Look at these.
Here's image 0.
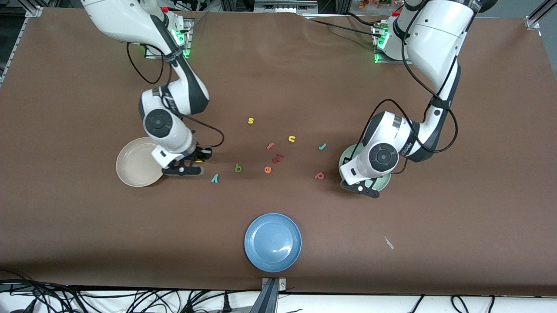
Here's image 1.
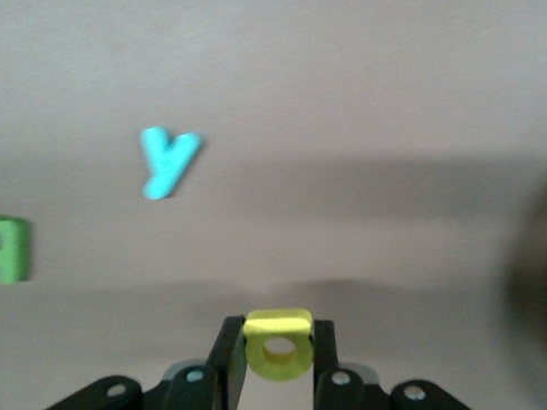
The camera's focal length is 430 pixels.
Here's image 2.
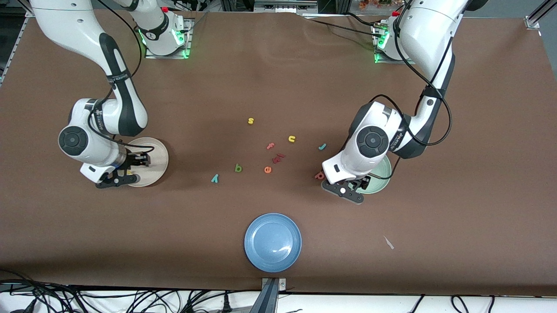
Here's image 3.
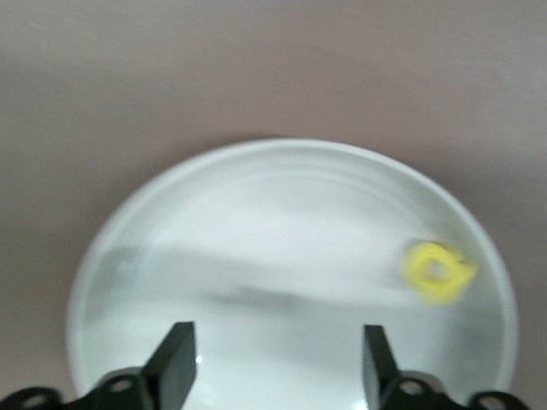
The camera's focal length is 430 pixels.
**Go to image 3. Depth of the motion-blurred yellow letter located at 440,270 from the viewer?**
7.8 inches

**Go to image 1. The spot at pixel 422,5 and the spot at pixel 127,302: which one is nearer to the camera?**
The spot at pixel 422,5

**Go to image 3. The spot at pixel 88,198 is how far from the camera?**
8.1 inches

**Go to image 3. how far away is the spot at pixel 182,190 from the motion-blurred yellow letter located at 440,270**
4.8 inches

